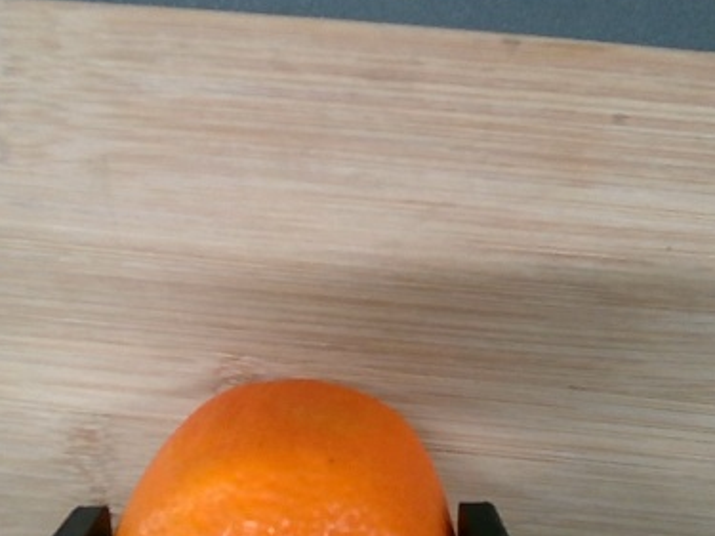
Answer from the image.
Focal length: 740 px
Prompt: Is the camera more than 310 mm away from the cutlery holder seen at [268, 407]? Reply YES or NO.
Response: I can't spot any cutlery holder.

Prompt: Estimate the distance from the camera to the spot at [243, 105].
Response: 155 mm

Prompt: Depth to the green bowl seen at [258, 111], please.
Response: This photo doesn't show any green bowl.

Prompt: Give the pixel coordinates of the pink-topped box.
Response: I can't find the pink-topped box in this picture.

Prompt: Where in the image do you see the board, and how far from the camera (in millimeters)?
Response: [288, 163], 157 mm

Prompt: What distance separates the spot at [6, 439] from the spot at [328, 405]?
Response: 85 mm

